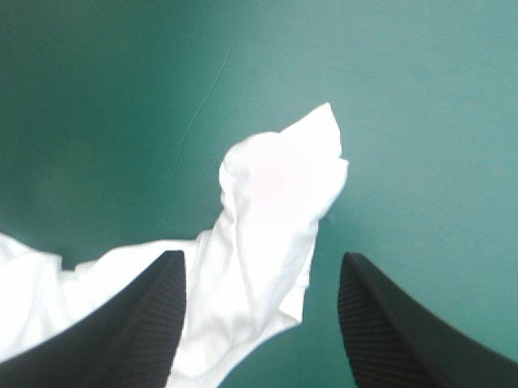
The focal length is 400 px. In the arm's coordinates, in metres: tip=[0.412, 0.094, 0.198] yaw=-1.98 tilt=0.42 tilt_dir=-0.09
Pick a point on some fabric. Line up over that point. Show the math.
Fabric: pixel (248, 264)
Going straight down, the gripper lands at: (281, 245)
Offset right in the picture ≈ -0.016 m
Offset up in the picture ≈ -0.010 m
Picture right, in the arm's axes = (cos(yaw), sin(yaw)) = (cos(-1.98), sin(-1.98)) = (-0.398, -0.917)
Picture up, in the arm's axes = (-sin(yaw), cos(yaw)) = (0.917, -0.398)
Move = offset right · picture right + offset up · picture up = -0.016 · (-0.398, -0.917) + (-0.010) · (0.917, -0.398) = (-0.003, 0.019) m
Goal = tip + move = (0.412, 0.094) + (-0.003, 0.019) = (0.409, 0.113) m
Length of the move = √((-0.003)² + 0.019²) = 0.019 m
Already lined up (within 0.02 m)? 0.019 < 0.02, so yes
